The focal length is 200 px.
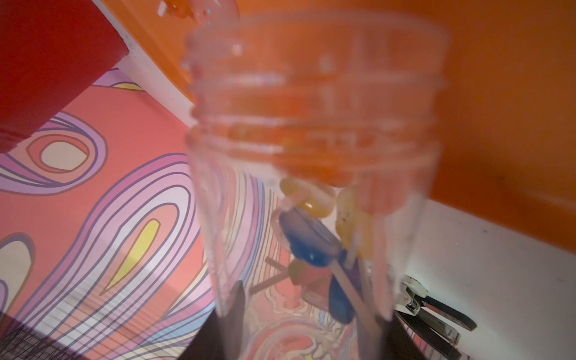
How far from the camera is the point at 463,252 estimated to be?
0.409 feet

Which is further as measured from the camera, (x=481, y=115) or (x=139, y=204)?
(x=139, y=204)

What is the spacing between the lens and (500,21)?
0.135 feet

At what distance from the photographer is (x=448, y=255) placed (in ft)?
0.463

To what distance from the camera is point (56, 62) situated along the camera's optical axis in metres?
0.187

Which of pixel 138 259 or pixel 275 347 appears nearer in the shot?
pixel 275 347

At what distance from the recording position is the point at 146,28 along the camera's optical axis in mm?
145

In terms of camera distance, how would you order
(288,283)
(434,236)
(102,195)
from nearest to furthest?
1. (288,283)
2. (434,236)
3. (102,195)

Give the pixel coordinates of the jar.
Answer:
[311, 124]

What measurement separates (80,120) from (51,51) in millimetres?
263

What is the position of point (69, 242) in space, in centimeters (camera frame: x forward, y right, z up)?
(36.1, -39.5, -11.1)

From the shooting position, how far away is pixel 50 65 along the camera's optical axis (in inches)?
7.26

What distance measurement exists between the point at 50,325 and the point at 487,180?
0.608 meters

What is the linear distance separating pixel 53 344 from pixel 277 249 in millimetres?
530

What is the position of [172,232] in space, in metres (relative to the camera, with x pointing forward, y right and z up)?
(0.408, -0.236, -0.106)

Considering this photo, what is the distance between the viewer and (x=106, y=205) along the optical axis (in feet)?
1.248

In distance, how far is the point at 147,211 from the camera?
0.398m

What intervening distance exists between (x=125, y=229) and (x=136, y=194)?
0.212ft
